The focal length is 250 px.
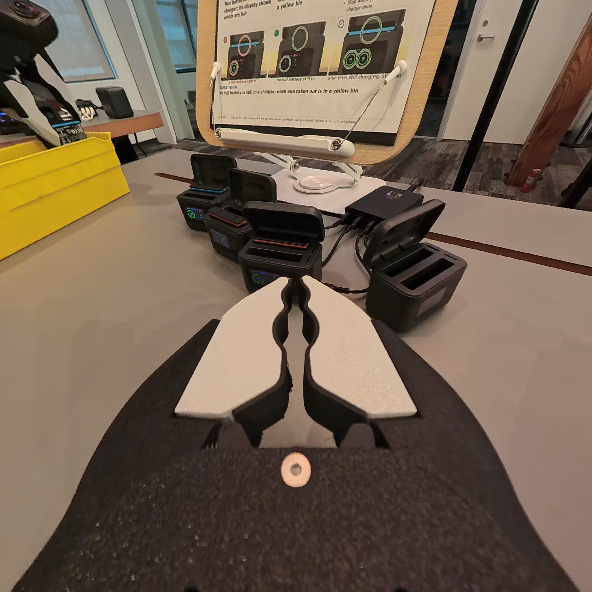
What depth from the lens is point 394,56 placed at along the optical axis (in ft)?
0.833

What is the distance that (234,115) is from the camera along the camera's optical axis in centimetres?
36.0

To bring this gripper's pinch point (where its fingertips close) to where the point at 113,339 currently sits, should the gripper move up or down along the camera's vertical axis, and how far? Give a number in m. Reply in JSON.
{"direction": "down", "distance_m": 0.050}

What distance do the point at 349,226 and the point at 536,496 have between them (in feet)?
0.945

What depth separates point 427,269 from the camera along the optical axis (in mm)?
212

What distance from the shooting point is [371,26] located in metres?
0.257

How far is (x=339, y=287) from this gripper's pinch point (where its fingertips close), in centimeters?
11.8

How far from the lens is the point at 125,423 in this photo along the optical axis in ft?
0.201

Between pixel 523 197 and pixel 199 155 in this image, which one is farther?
pixel 523 197

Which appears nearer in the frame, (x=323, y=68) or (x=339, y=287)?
(x=339, y=287)

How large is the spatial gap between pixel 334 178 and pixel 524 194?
2.286 metres

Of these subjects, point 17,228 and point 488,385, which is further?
point 17,228

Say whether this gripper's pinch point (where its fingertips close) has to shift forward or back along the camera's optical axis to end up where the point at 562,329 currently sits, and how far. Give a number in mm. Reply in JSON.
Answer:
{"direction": "forward", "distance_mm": 71}

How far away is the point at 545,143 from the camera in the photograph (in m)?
1.773

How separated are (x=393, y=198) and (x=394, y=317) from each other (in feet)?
0.752

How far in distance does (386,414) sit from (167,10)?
214.70 inches

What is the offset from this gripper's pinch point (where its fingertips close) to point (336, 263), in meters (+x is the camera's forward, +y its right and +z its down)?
(0.156, 0.049, -0.031)

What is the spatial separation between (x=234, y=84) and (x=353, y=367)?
1.425 feet

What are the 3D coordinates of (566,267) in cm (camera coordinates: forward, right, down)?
(27.2, 29.7, -3.1)

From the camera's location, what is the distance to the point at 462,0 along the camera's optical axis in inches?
96.38

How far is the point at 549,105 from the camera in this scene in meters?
1.663

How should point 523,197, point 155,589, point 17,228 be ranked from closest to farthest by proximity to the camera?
point 155,589 < point 17,228 < point 523,197

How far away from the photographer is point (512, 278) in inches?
10.42

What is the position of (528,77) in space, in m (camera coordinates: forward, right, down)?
(2.472, 2.319, -2.171)

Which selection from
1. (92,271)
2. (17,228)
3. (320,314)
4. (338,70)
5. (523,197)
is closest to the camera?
(320,314)

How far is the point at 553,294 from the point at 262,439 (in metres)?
0.304

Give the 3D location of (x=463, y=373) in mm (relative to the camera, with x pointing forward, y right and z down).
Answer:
(191, 129, 60)
